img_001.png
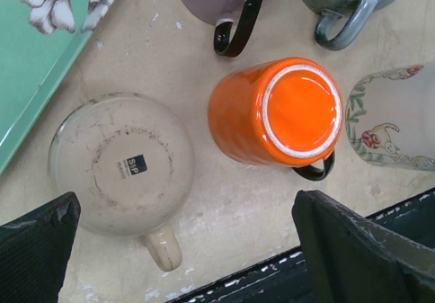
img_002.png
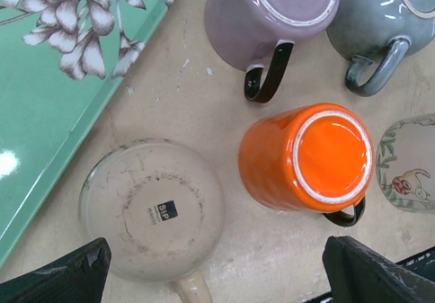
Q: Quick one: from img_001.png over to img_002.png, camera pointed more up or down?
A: up
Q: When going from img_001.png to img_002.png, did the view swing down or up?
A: up
